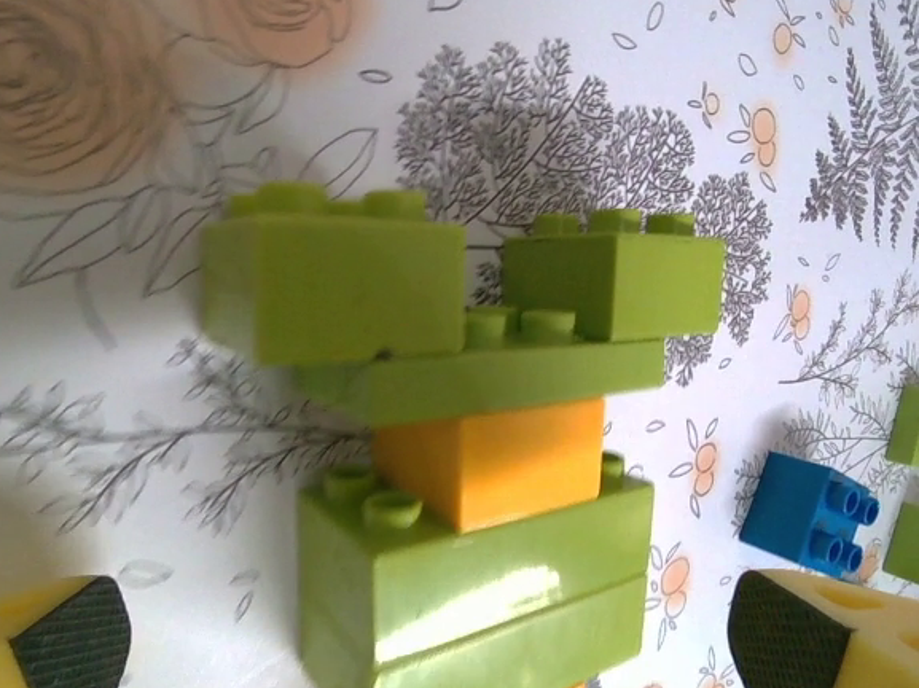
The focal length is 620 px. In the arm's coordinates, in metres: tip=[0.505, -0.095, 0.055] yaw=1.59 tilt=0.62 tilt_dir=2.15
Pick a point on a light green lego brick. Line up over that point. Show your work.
Light green lego brick: at (316, 279)
Where the gripper would land: (416, 593)
Offset right in the image ≈ -0.015 m
Offset up in the image ≈ 0.048 m
Image right, in the arm's axes = (cos(yaw), sin(yaw)) = (cos(1.59), sin(1.59)) = (-0.019, 1.000)
Image up, in the arm's axes = (-sin(yaw), cos(yaw)) = (-1.000, -0.019)
Move = offset right · image right + offset up · image up = -0.015 · (-0.019, 1.000) + 0.048 · (-1.000, -0.019) = (-0.048, -0.016) m
Goal = tip + move = (0.505, -0.095) + (-0.048, -0.016) = (0.457, -0.111) m
Length of the move = √((-0.048)² + (-0.016)²) = 0.051 m
Already lined up (within 0.02 m)? 0.051 ≥ 0.02, so no
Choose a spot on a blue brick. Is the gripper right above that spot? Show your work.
Blue brick: at (808, 513)
Where the gripper would land: (416, 593)
Offset right in the image ≈ 0.150 m
Offset up in the image ≈ -0.023 m (measured parallel to the ground, though from here the point appears above the landing spot)
Image right, in the arm's axes = (cos(yaw), sin(yaw)) = (cos(1.59), sin(1.59)) = (-0.019, 1.000)
Image up, in the arm's axes = (-sin(yaw), cos(yaw)) = (-1.000, -0.019)
Move = offset right · image right + offset up · image up = 0.150 · (-0.019, 1.000) + (-0.023) · (-1.000, -0.019) = (0.020, 0.150) m
Goal = tip + move = (0.505, -0.095) + (0.020, 0.150) = (0.525, 0.055) m
Length of the move = √(0.020² + 0.150²) = 0.151 m
Lined up (within 0.02 m)? 0.151 ≥ 0.02, so no
